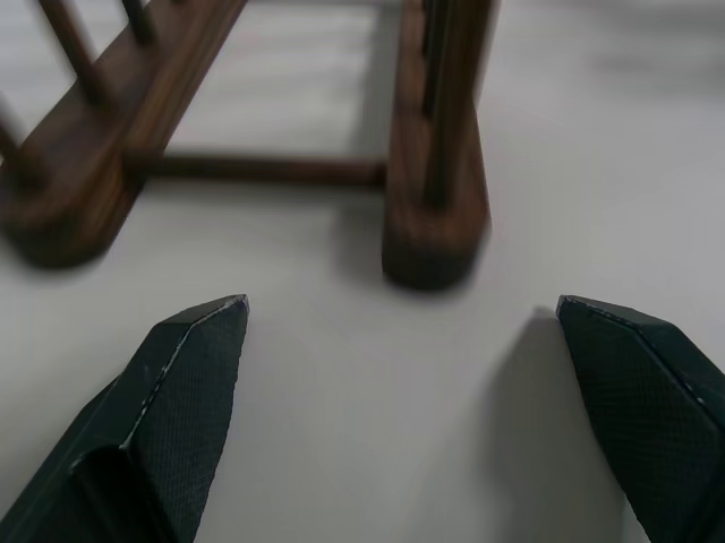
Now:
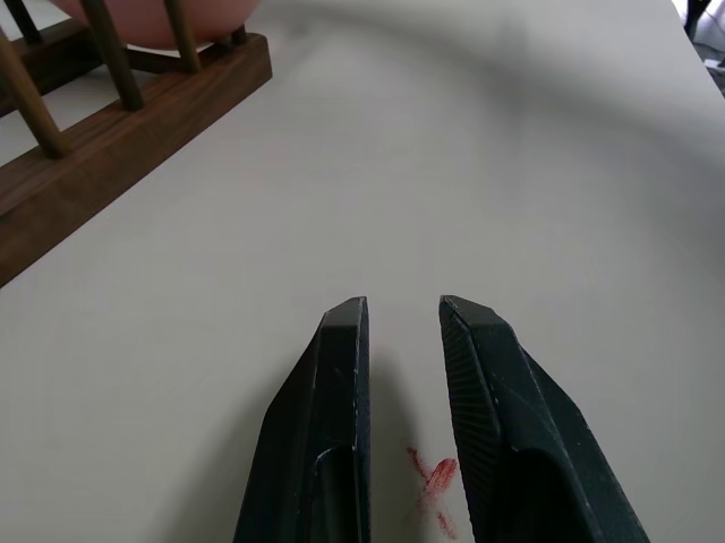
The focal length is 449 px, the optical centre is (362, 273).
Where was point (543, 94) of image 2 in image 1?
out of view
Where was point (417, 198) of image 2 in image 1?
out of view
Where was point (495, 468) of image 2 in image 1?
on the gripper
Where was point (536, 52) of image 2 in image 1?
out of view
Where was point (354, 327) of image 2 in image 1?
on the gripper
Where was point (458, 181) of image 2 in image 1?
out of view
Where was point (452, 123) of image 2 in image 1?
out of view
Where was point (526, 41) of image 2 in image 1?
out of view
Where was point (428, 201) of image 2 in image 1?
out of view
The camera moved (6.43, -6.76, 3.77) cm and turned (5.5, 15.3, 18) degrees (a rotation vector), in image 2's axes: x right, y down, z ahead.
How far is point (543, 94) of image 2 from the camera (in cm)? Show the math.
In image 1: out of view, so can't triangulate
Depth ~ 20.9 cm
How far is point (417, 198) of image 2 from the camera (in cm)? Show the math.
In image 1: out of view, so can't triangulate
Depth ~ 15.7 cm
